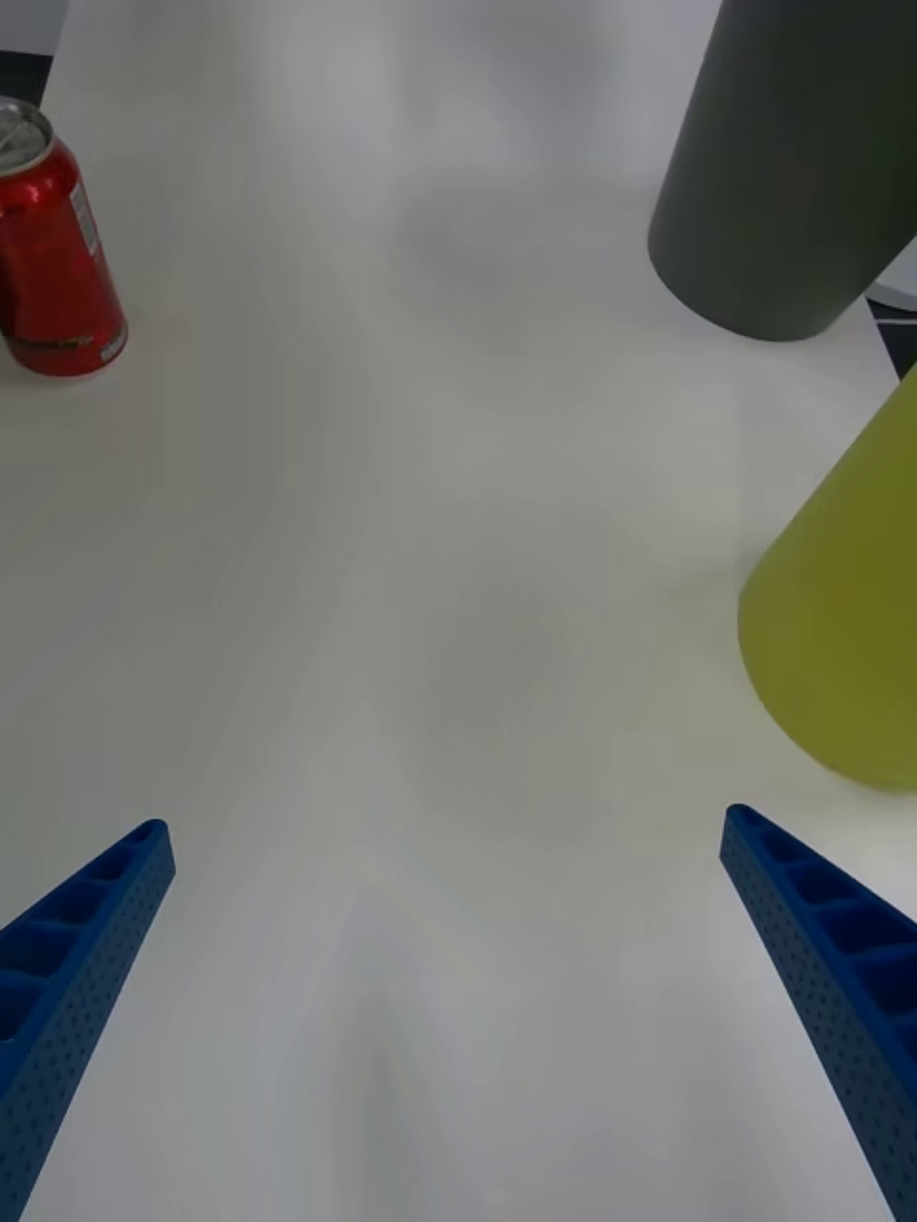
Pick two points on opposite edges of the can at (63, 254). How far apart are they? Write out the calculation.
Real size ~ 11.8 cm
Edge pixels: (63, 144), (63, 377)
Apparent size = 377 - 144 = 233 px
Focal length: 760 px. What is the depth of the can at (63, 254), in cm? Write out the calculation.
Distance from the camera = focal length * real size / apparent size = 760 * 11.8 / 233 = 38.5 cm
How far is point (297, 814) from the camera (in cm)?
34.4
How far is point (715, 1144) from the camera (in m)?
0.32
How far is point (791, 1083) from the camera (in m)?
0.33
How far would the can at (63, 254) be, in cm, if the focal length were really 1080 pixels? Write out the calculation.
Distance from the camera = focal length * real size / apparent size = 1080 * 11.8 / 233 = 54.7 cm
